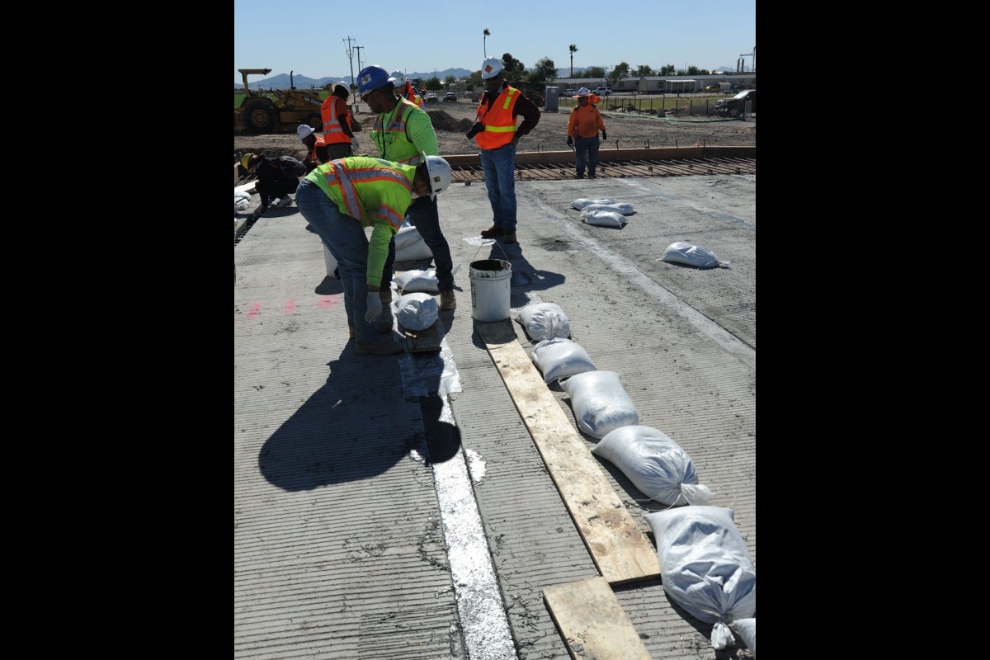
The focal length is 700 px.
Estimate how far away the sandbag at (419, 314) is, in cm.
488.3
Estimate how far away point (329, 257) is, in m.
6.234
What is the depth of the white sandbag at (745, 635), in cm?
228.7
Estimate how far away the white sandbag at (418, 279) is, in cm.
579.7
